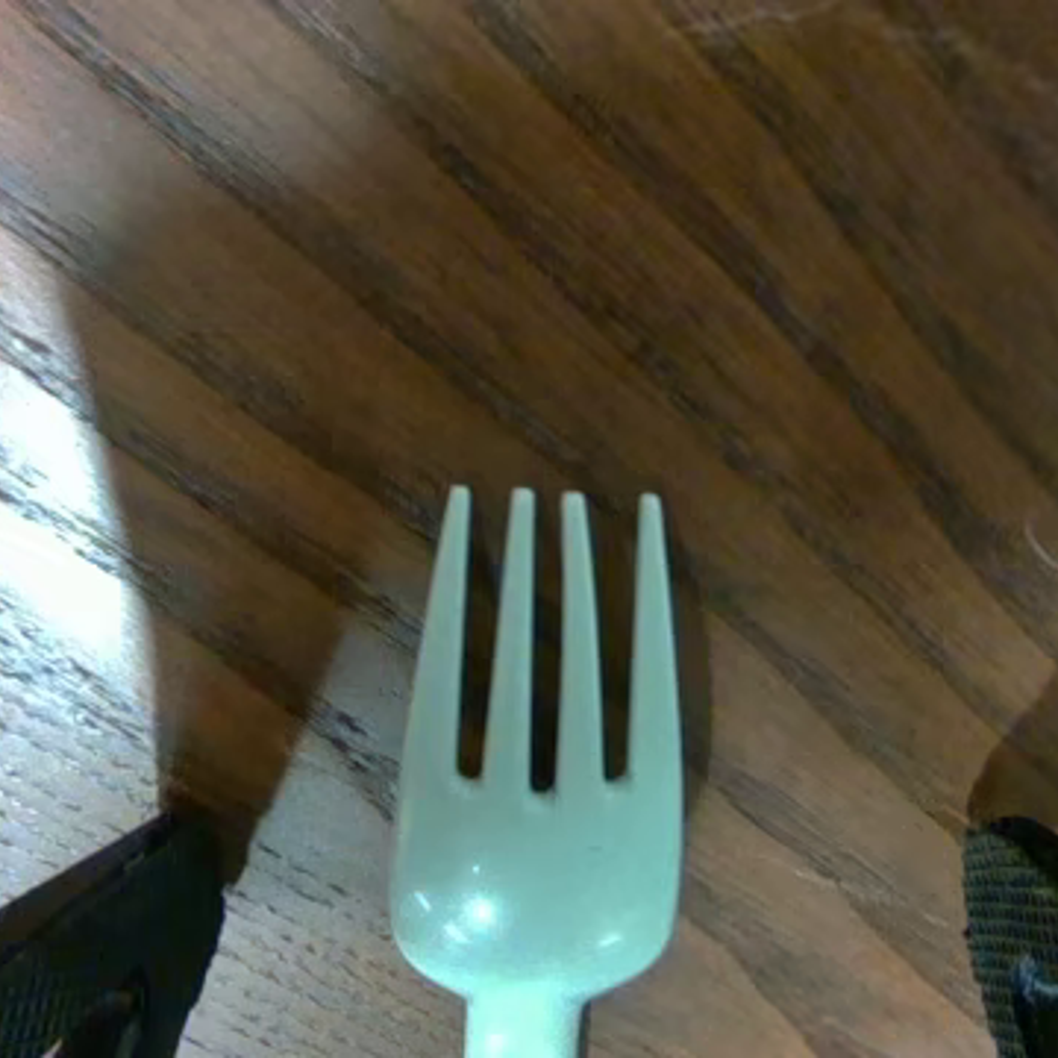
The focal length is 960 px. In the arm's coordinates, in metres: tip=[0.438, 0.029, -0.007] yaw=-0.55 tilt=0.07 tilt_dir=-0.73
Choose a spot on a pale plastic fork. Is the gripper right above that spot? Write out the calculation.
Pale plastic fork: at (530, 871)
Spot straight below the gripper: (566, 868)
Offset right in the image ≈ -0.004 m
Offset up in the image ≈ 0.006 m
Image right, in the arm's axes = (cos(yaw), sin(yaw)) = (cos(-0.55), sin(-0.55)) = (0.853, -0.523)
Image up, in the arm's axes = (-sin(yaw), cos(yaw)) = (0.523, 0.853)
Move = offset right · image right + offset up · image up = -0.004 · (0.853, -0.523) + 0.006 · (0.523, 0.853) = (0.000, 0.007) m
New position = tip + move = (0.438, 0.029) + (0.000, 0.007) = (0.438, 0.036) m
Distance to move = √(0.000² + 0.007²) = 0.007 m
Lined up (within 0.02 m)? 0.007 < 0.02, so yes
